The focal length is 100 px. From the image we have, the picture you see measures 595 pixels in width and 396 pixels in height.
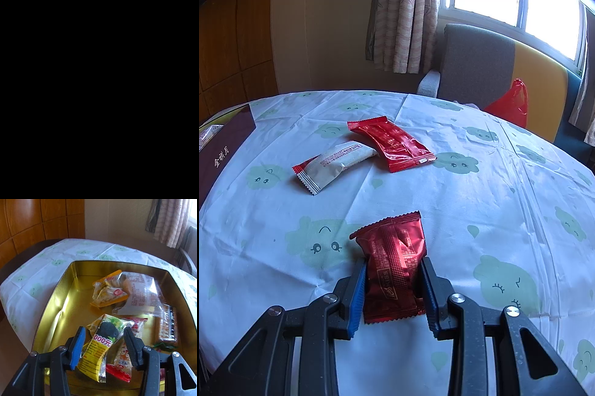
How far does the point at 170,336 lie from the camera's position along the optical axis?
146mm

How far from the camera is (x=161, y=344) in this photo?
14.4 centimetres

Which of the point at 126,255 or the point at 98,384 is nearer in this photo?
the point at 98,384

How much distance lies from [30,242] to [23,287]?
0.90 meters

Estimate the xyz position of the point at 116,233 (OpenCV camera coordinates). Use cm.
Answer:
(25.0, -93.3, 122.0)

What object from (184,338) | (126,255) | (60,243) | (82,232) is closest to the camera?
(184,338)

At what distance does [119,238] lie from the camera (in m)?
1.26

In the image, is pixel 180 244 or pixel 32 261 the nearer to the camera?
pixel 32 261

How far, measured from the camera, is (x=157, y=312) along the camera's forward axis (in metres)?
0.17

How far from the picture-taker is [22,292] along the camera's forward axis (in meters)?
0.26

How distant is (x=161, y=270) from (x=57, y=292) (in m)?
0.27

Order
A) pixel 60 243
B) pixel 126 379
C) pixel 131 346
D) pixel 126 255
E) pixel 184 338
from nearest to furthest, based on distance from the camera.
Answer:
pixel 131 346, pixel 126 379, pixel 184 338, pixel 126 255, pixel 60 243

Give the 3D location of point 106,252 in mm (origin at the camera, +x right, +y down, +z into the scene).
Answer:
(33, -196, 402)

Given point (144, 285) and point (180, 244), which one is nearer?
point (144, 285)

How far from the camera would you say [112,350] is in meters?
0.15

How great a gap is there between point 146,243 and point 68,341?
4.669ft

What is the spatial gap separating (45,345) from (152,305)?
0.21 metres

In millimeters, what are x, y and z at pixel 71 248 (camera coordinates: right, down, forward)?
(-140, -251, 454)

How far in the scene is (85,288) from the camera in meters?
0.26

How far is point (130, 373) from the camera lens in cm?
11.2

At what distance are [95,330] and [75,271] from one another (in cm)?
18.7

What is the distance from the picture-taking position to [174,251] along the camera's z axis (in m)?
0.91

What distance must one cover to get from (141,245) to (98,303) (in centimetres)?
132.7
